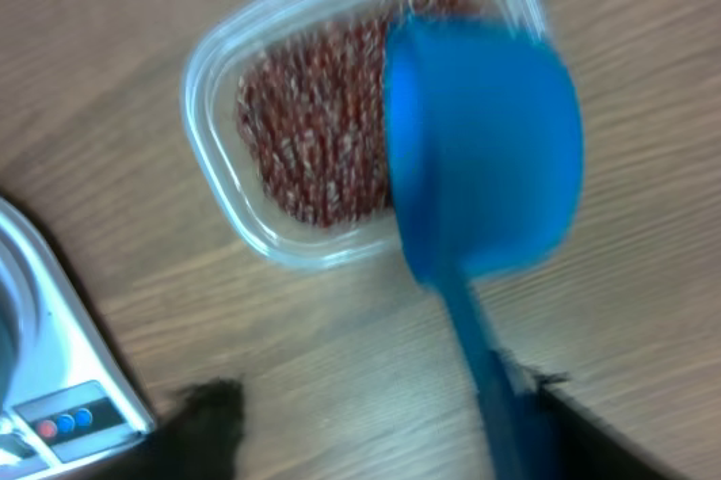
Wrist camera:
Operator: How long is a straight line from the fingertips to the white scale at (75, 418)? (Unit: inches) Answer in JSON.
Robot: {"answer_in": 12.1}
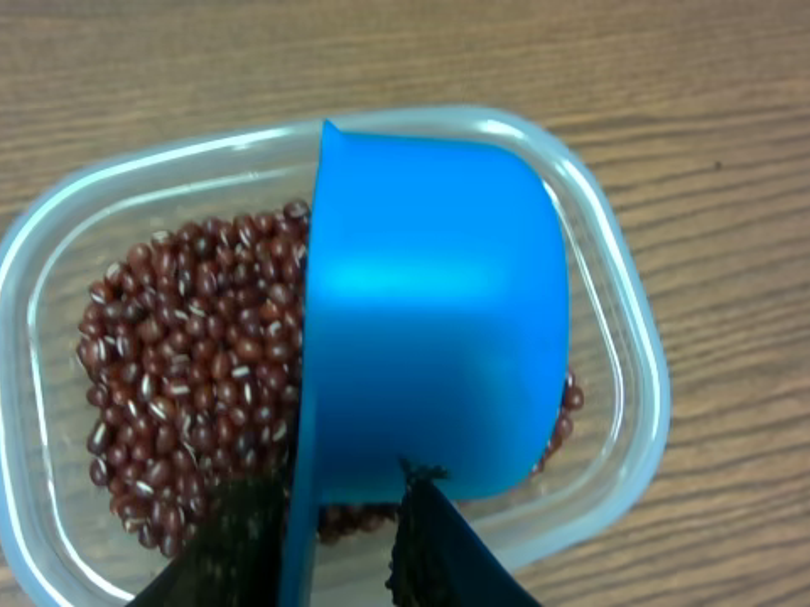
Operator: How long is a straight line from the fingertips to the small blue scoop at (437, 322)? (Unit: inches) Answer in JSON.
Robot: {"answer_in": 1.4}
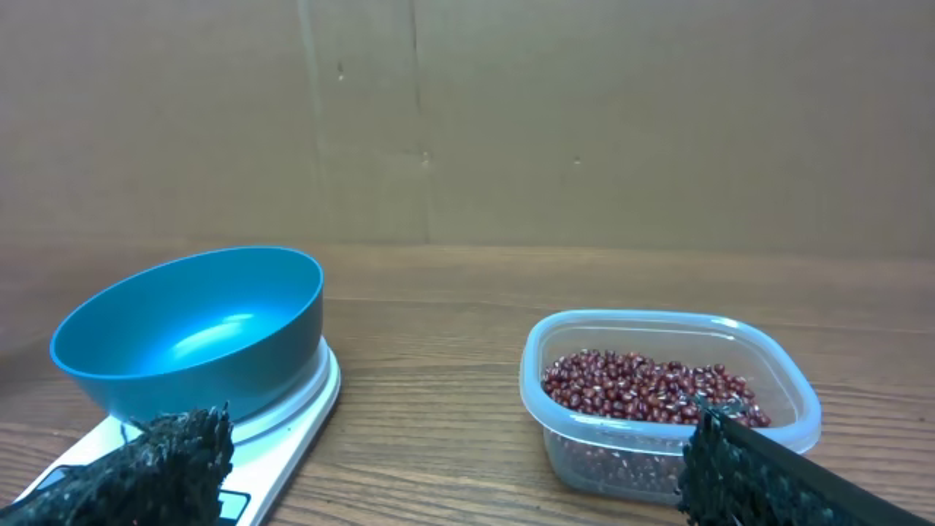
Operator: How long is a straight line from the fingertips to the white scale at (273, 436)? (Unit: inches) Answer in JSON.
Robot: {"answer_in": 10.6}
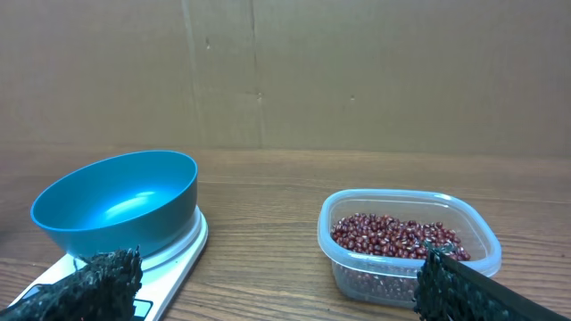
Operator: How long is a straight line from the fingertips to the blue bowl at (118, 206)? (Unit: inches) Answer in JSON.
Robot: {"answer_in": 14.3}
